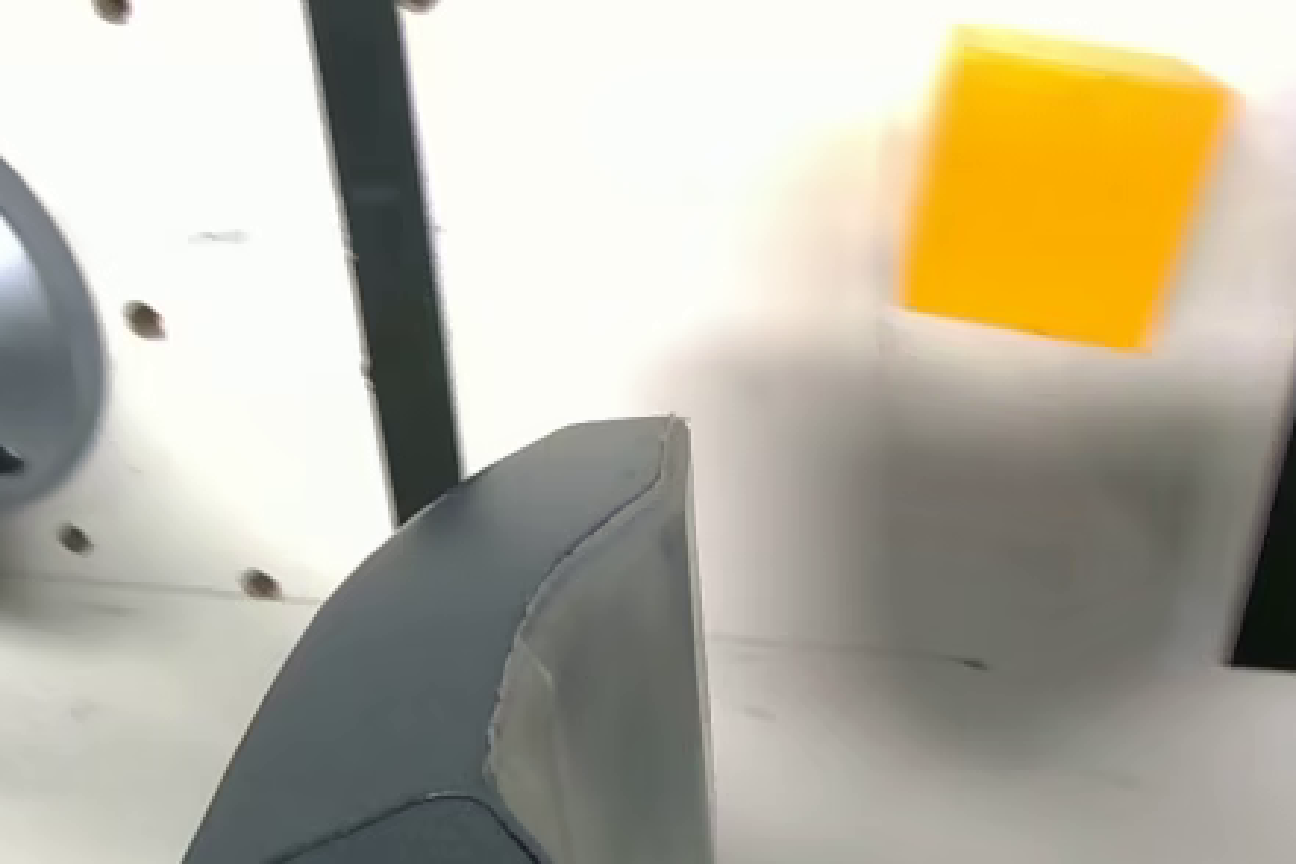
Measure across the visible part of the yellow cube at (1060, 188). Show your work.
Physical size ≈ 4.1 cm
Edge pixels: (922, 160), (1193, 216)
Size in the image = √((1193 − 922)² + (216 − 160)²) = 277 px
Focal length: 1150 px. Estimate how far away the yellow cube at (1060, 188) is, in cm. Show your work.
Distance = focal length × physical size ÷ size in the image = 1150 × 4.1 ÷ 277 = 17.0 cm
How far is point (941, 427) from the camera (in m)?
0.24
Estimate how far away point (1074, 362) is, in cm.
22.5
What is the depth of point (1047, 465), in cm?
23.6
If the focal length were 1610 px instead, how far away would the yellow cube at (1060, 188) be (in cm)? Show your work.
Distance = focal length × physical size ÷ size in the image = 1610 × 4.1 ÷ 277 = 23.8 cm
